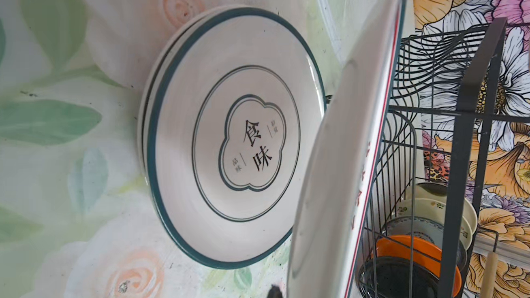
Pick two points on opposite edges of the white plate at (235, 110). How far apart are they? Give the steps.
Real span ≈ 16.2 cm
Opposite edges: (193, 258), (263, 10)
Span in pixels = √((263 − 193)² + (258 − 10)²) = 258 px
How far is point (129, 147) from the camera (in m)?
0.172
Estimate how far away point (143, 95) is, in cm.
15.8
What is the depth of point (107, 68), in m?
0.157
